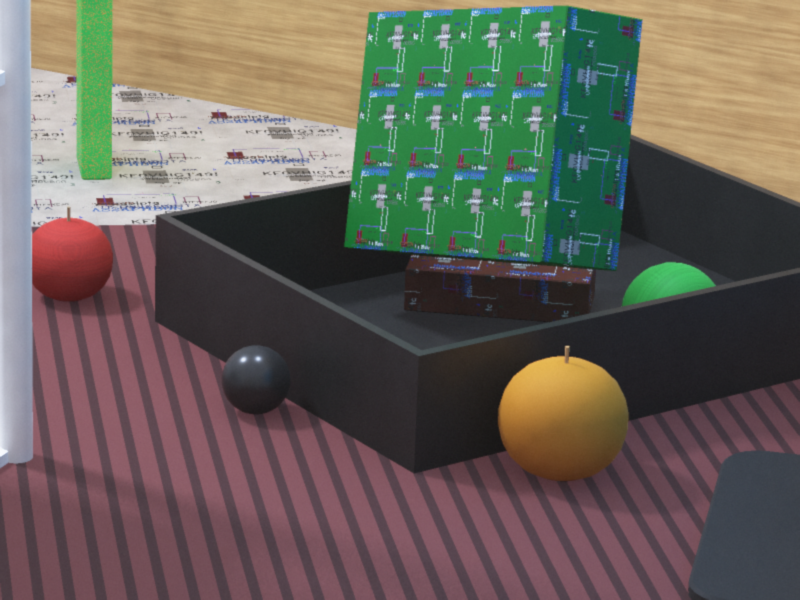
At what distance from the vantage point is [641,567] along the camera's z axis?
66.95 inches

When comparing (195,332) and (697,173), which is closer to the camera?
(195,332)

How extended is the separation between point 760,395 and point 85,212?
302.5cm

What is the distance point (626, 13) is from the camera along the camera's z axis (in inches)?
199.04

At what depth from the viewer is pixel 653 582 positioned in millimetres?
1682

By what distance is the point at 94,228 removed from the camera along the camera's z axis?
2.062 m

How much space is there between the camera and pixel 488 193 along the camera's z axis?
1924 mm

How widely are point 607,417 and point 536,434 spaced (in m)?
0.043

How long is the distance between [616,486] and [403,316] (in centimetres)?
30.0

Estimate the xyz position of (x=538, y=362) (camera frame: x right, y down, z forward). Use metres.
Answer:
(0.082, 0.037, 1.804)

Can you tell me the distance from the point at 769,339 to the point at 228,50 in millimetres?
3567

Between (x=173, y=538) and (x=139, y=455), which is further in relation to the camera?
(x=139, y=455)

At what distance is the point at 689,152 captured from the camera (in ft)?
16.646

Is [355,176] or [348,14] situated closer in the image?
[355,176]

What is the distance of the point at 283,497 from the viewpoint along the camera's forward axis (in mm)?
1774

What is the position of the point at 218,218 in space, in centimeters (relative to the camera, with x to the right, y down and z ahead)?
(-12.1, -5.5, 203.9)

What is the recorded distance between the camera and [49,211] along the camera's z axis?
16.010ft

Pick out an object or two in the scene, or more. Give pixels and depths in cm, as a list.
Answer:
- ball (255, 379): 186.8 cm
